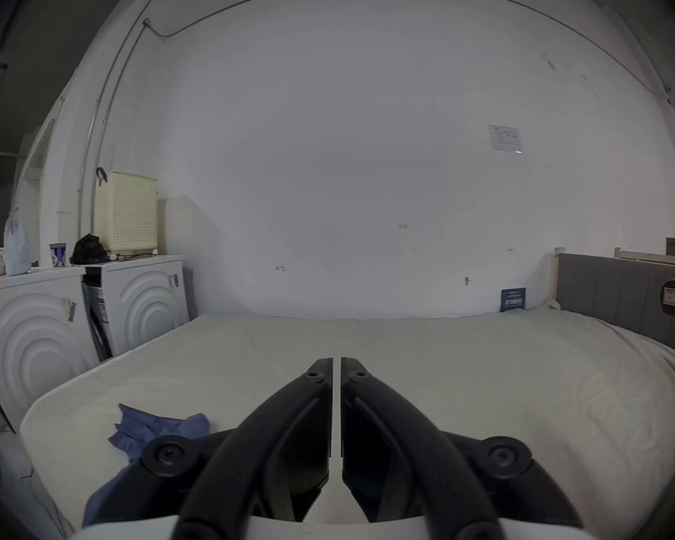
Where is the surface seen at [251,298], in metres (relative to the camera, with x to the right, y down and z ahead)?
(-0.489, 0.166, 1.271)

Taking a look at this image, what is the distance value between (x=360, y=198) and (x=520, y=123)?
114.2cm

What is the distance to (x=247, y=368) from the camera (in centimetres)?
64.6

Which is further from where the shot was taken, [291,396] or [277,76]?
[277,76]

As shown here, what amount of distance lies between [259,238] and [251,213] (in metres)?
0.152

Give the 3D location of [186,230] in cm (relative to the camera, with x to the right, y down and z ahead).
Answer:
(-97.2, -24.3, 129.0)

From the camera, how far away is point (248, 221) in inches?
48.18

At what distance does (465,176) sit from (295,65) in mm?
1221

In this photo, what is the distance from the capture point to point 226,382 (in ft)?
1.844

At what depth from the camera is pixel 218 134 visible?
1184 mm

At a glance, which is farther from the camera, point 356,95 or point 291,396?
point 356,95

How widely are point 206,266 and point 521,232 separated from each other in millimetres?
1862

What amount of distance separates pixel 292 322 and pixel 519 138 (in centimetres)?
165.0

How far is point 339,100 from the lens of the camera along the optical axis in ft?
3.510

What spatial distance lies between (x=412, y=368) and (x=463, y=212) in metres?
0.840

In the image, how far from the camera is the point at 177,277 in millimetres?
1135

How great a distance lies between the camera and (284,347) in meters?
0.810

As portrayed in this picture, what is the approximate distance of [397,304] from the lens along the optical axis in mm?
1162

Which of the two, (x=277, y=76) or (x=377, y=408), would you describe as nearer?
(x=377, y=408)

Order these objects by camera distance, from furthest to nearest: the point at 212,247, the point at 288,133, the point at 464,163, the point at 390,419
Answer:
the point at 212,247 → the point at 288,133 → the point at 464,163 → the point at 390,419

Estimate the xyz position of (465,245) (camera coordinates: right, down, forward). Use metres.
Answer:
(0.658, -0.119, 1.085)

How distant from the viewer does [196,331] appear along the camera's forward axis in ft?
2.969

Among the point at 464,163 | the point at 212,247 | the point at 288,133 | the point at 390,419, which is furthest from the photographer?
the point at 212,247
